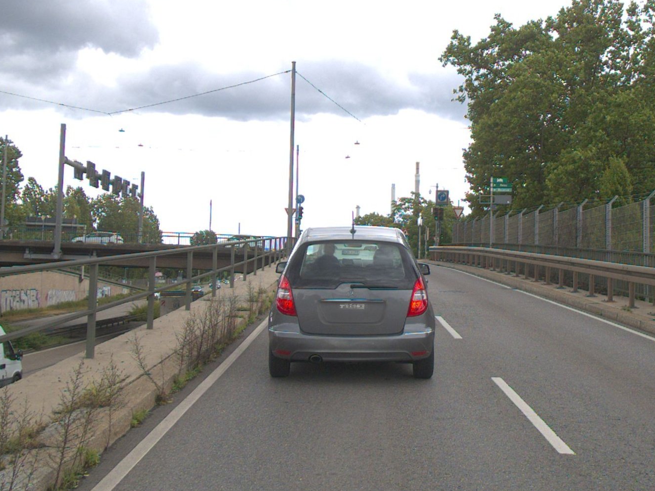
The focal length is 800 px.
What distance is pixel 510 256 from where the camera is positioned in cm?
2671

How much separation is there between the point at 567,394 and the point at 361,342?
207cm

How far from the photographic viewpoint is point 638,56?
3664 cm

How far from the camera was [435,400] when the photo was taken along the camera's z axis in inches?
292

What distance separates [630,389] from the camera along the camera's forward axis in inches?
306

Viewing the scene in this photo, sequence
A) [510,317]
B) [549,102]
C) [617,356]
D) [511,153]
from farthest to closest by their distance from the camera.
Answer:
[511,153], [549,102], [510,317], [617,356]

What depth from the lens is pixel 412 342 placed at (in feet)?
25.6

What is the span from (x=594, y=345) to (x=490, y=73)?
3526 cm

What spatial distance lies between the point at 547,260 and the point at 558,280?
115 centimetres

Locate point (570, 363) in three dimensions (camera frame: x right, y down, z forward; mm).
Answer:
(2919, 1353, 9466)

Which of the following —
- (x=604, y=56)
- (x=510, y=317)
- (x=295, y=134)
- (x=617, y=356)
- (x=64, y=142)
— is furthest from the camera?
(x=64, y=142)

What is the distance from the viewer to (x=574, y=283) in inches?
854

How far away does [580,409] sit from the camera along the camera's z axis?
7.04m

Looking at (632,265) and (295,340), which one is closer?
(295,340)

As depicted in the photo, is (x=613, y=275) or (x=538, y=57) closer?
(x=613, y=275)

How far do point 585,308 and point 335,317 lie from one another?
32.2 ft

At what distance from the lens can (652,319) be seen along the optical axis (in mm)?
12932

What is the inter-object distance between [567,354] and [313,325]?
155 inches

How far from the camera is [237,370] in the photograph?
8.82 m

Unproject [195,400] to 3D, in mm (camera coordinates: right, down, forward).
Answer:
(-1179, 1321, 7302)

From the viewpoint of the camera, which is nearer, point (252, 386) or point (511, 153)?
point (252, 386)

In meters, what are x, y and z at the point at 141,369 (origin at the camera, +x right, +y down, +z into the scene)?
(-1.83, 1.17, 8.09)

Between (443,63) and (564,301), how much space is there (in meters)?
27.9
